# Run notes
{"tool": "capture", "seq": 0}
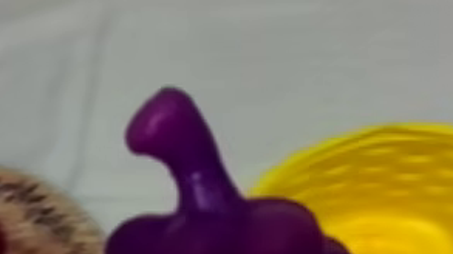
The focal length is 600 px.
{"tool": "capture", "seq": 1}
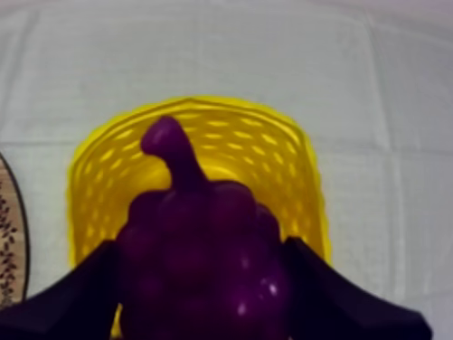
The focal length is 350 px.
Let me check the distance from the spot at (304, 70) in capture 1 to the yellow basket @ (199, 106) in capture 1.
about 181 millimeters
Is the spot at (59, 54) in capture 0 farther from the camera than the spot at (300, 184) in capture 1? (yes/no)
yes
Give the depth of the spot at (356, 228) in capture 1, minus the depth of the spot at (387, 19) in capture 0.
-139 millimeters
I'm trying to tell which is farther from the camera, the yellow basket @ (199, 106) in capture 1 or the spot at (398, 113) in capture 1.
the spot at (398, 113) in capture 1
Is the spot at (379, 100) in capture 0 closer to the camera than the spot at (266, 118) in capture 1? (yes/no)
no
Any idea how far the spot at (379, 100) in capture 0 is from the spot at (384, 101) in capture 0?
about 4 millimeters
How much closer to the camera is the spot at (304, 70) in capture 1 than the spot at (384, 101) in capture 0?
66 millimeters
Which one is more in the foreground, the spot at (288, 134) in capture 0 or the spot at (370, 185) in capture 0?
the spot at (370, 185) in capture 0
